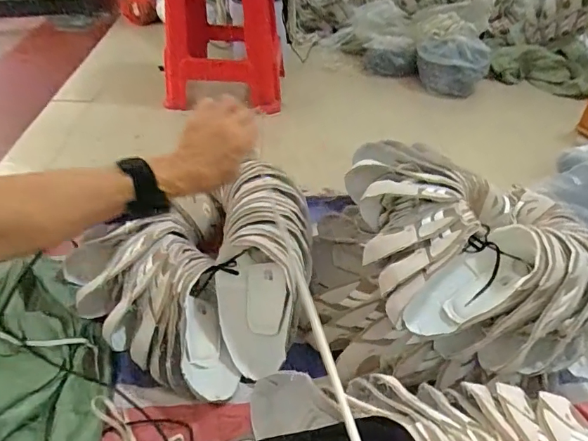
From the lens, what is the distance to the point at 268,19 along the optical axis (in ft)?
5.131

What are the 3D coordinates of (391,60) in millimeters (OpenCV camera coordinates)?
(369, -603, 1699)

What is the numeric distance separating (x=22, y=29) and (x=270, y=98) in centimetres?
102.2

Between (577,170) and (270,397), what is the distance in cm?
91.0

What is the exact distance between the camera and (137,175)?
0.432 metres

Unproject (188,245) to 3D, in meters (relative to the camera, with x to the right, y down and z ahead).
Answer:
(-0.198, 0.047, 0.871)

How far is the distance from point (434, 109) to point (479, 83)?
0.197 meters

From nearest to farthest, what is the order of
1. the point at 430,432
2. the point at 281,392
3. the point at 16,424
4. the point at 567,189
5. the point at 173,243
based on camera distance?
1. the point at 430,432
2. the point at 281,392
3. the point at 16,424
4. the point at 173,243
5. the point at 567,189

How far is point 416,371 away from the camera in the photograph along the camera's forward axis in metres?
0.736

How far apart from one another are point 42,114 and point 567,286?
1589 mm

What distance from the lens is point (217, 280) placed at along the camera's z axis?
0.854 metres

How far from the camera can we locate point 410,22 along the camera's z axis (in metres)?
1.767

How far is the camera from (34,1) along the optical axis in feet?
6.820

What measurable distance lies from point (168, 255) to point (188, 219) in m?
0.119

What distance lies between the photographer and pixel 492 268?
2.430 feet

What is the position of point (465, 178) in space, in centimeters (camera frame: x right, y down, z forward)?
(33.5, -8.3, 87.3)

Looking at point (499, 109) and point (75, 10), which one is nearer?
point (499, 109)

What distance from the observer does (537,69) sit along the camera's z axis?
1.713 m

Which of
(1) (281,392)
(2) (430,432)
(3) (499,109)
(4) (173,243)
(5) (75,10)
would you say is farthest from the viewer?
(5) (75,10)

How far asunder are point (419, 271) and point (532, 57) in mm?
1468

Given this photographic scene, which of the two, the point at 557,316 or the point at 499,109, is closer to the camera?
the point at 557,316

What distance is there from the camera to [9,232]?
0.354 metres

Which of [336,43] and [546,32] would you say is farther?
[336,43]
